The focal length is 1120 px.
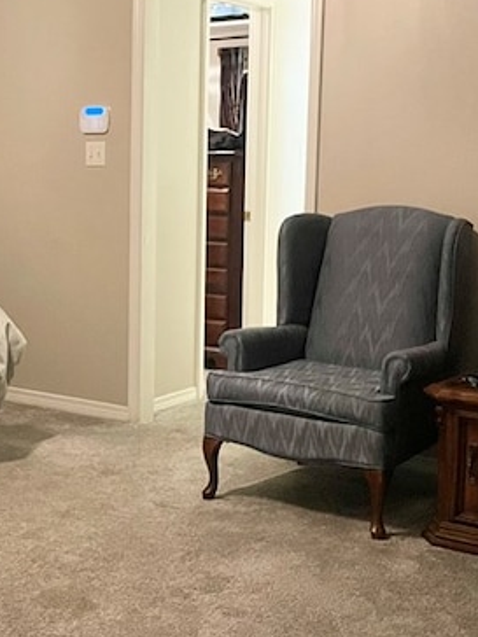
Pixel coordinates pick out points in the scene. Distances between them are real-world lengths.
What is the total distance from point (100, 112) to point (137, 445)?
4.97ft

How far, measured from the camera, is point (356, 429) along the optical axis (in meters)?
3.65

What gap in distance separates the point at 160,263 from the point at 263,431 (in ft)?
5.33

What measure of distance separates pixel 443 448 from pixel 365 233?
970 mm

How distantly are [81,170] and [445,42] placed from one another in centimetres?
178

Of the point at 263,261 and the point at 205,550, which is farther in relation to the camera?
the point at 263,261

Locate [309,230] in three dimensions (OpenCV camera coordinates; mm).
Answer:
(265, -341, 4360)

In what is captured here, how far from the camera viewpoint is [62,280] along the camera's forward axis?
5.27 m

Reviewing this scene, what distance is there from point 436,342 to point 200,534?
1.05 m

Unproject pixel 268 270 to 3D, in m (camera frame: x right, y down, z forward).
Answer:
(0.16, -0.28, 6.47)

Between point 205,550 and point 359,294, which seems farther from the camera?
point 359,294

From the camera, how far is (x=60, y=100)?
516 cm

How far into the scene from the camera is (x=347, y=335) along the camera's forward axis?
4.22 meters

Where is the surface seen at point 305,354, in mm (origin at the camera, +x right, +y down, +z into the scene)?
(250, 137, 4350)

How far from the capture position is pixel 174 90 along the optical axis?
5.19 metres

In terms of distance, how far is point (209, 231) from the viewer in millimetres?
6325

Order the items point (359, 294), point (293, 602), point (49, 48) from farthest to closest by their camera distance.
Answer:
point (49, 48) > point (359, 294) > point (293, 602)

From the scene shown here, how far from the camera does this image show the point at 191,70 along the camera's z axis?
532 centimetres

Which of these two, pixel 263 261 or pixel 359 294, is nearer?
pixel 359 294

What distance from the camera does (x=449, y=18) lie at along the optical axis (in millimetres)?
4206

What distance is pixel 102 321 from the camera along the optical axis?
5.18 metres

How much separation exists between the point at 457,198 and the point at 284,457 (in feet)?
3.98

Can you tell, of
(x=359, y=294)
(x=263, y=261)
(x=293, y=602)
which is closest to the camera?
(x=293, y=602)
